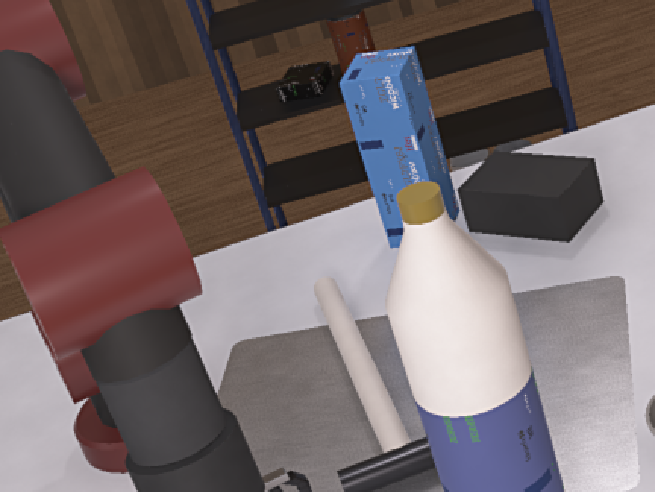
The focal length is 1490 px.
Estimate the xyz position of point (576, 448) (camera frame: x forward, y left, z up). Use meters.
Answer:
(1.209, -0.204, -0.166)

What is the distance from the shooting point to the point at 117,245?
0.943m

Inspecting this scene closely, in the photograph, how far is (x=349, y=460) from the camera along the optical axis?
1.284m

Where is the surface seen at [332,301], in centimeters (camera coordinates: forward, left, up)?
(146.8, -0.5, -5.5)

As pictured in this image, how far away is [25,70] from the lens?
106.8 cm

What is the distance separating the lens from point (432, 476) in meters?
1.234

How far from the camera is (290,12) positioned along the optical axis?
8.082 ft

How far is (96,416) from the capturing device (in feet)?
4.575

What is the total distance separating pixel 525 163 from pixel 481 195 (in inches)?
2.45

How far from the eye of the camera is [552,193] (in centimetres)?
146.8

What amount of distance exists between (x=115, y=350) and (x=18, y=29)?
0.872 feet

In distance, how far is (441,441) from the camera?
1056 mm

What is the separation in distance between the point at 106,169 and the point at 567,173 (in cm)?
61.7

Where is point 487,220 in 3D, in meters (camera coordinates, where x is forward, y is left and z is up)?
(1.533, -0.165, 0.026)

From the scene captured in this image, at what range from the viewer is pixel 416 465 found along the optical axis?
1226mm
